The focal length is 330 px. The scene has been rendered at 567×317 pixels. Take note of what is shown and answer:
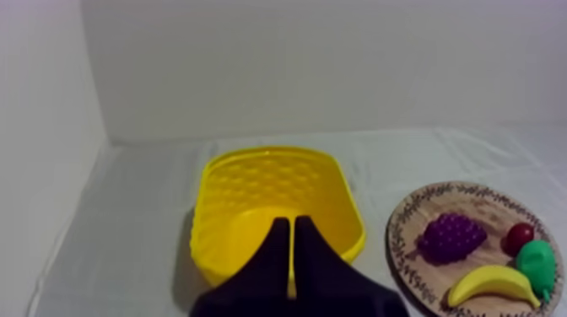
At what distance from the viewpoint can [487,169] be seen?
629mm

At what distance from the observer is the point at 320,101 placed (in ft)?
2.348

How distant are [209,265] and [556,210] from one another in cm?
68.3

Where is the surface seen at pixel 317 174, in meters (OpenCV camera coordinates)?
(0.051, 0.020, 0.493)

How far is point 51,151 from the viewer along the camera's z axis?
461mm

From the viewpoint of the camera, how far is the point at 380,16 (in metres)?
0.625

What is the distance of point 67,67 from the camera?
506mm

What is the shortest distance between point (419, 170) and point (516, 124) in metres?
0.481

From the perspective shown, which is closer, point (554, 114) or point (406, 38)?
point (406, 38)

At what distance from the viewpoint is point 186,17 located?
0.587 metres

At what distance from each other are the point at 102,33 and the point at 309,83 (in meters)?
0.465

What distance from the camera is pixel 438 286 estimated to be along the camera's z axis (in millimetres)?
396

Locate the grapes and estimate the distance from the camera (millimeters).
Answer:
(451,237), 415 millimeters

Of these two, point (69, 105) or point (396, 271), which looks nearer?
point (396, 271)

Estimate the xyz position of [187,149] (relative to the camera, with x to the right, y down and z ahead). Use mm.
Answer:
(-210, -25, 696)

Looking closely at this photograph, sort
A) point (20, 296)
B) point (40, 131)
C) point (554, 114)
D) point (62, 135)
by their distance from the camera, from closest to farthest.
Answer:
point (20, 296) → point (40, 131) → point (62, 135) → point (554, 114)

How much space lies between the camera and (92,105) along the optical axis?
0.625m

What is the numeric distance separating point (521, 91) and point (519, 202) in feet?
1.417

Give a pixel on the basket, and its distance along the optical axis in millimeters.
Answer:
(270, 153), 491 millimeters
